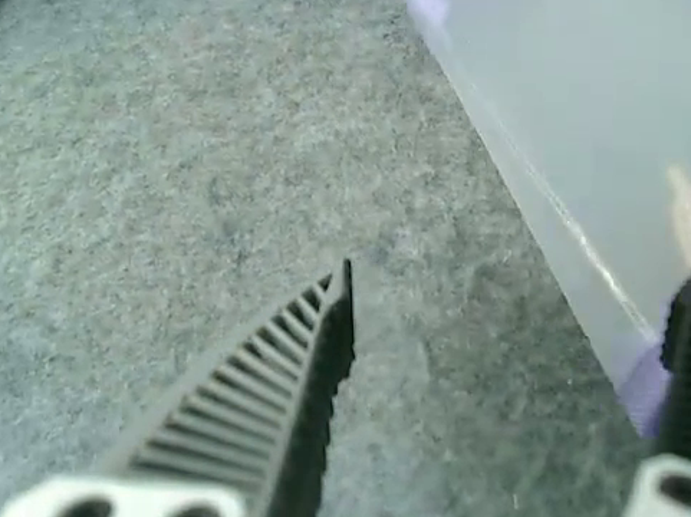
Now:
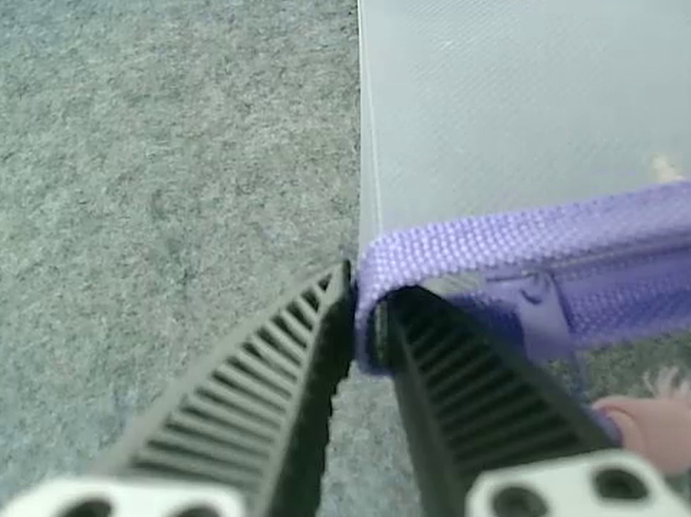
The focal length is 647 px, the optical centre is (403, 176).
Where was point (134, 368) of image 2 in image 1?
[192, 336]
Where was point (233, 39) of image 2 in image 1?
[284, 42]
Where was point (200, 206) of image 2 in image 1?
[253, 194]
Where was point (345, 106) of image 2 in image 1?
[386, 109]
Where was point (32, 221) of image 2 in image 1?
[99, 201]
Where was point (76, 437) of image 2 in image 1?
[141, 393]
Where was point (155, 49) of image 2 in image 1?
[212, 48]
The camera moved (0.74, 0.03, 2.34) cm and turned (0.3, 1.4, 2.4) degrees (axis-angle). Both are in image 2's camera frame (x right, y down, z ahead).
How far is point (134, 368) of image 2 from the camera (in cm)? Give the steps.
Same point in image 1: (192, 336)
Lens distortion: small
With the camera's turn undone = (192, 336) rotated by (-0.3, -1.4, -2.4) degrees = (181, 350)
Shift in x = 181 − 134 = 47 px
Pixels from centre = 181 − 403 = -222 px
Depth = (focal length × move right − pixels from centre × move ahead) / shift = (647 × 0.74 − (-222) × 2.34) / 47 = (478.78 − (-519.48)) / 47 = 998.26 / 47 = 21.2 cm
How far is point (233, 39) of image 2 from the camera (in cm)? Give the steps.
Same point in image 1: (284, 42)
Lens distortion: small
With the camera's turn undone = (284, 42) rotated by (-0.3, -1.4, -2.4) degrees = (262, 50)
Shift in x = 262 − 233 = 29 px
Pixels from centre = 262 − 403 = -141 px
Depth = (focal length × move right − pixels from centre × move ahead) / shift = (647 × 0.74 − (-141) × 2.34) / 29 = (478.78 − (-329.94)) / 29 = 808.72 / 29 = 27.9 cm
